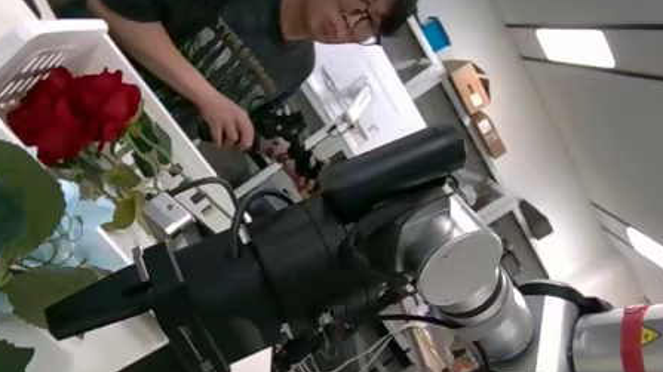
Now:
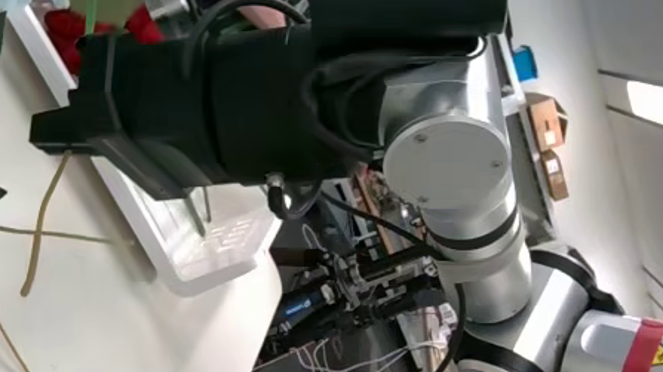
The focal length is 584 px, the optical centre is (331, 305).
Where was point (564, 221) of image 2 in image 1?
[507, 175]
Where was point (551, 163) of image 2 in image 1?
[482, 124]
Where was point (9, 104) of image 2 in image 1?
hidden
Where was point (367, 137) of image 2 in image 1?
moved
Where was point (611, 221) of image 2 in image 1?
[552, 166]
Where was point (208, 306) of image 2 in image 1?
hidden
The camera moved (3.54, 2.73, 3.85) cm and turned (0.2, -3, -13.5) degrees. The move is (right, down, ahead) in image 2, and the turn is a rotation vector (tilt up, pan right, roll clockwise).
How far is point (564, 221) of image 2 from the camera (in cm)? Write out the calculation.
Same point in image 1: (507, 175)
Lens distortion: small
With the camera's turn undone = (507, 175) rotated by (-0.2, 3, 13.5) degrees = (566, 224)
Parallax in y = 224 − 221 = 3 px, too small to triangulate
Depth by eye ≈ 562.6 cm
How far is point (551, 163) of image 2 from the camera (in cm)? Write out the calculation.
Same point in image 1: (482, 124)
Lens distortion: small
With the camera's turn undone = (482, 124) rotated by (-0.2, 3, 13.5) degrees = (553, 168)
Parallax in y = 168 − 163 = 5 px, too small to triangulate
Depth by eye ≈ 533.1 cm
